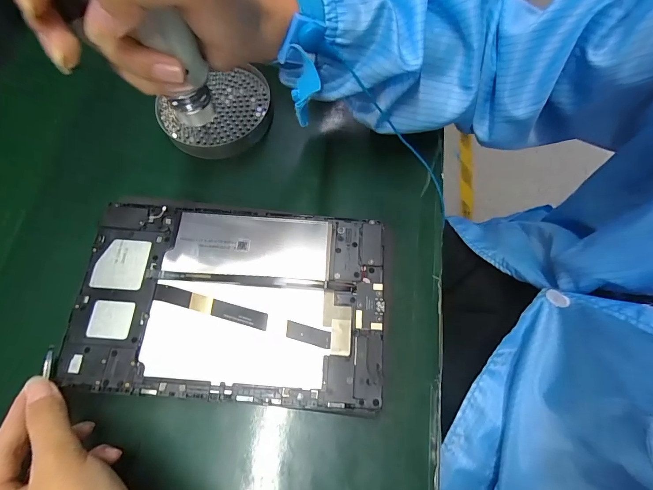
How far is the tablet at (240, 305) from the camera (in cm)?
27.2
